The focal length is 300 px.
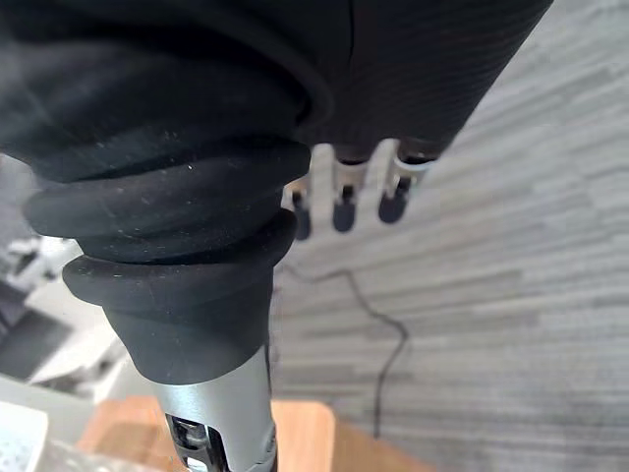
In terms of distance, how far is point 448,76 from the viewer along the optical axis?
0.223 feet

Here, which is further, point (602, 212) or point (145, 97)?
point (602, 212)

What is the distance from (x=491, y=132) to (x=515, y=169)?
0.170m

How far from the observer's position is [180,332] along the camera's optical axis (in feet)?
0.212

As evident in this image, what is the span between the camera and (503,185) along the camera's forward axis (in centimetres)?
72.1

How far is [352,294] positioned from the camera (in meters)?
0.808

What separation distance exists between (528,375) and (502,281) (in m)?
0.181

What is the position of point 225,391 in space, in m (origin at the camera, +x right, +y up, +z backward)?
(-0.021, -0.037, -0.077)

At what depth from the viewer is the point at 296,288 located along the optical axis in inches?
37.57

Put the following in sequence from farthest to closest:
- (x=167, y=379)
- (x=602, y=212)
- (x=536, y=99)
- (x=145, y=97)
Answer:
(x=536, y=99)
(x=602, y=212)
(x=167, y=379)
(x=145, y=97)

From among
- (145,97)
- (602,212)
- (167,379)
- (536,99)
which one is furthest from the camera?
(536,99)

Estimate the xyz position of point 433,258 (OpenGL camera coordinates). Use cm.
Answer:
(30.8, -2.3, -72.4)

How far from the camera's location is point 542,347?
0.509 m

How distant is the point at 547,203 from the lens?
63.4 centimetres

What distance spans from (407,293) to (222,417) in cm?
69.0

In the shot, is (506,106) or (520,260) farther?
(506,106)

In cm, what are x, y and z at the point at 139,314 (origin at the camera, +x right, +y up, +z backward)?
(-3.5, -1.4, -6.2)

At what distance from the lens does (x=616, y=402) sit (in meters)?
0.420

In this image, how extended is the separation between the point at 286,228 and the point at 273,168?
0.016m

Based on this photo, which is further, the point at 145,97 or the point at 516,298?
the point at 516,298

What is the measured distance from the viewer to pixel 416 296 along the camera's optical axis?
0.698 m

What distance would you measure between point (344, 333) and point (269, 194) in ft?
2.420
